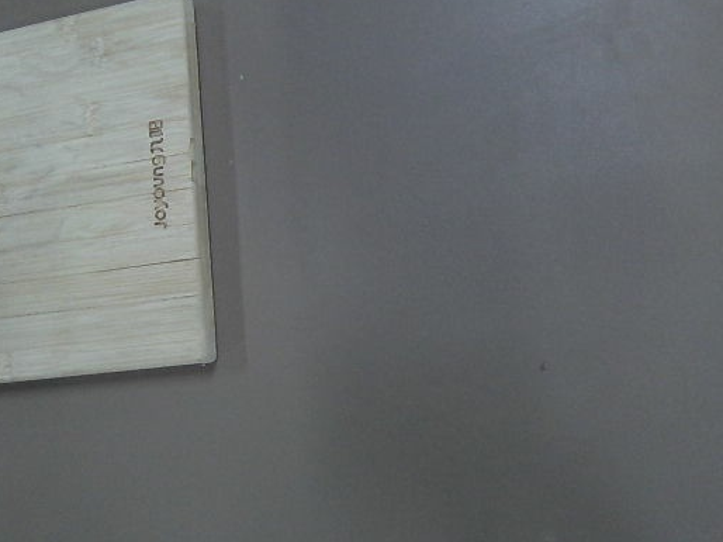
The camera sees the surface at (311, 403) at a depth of 398mm.
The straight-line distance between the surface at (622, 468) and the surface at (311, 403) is 182mm.
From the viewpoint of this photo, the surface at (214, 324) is 415mm away.
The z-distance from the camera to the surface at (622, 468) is 346mm.
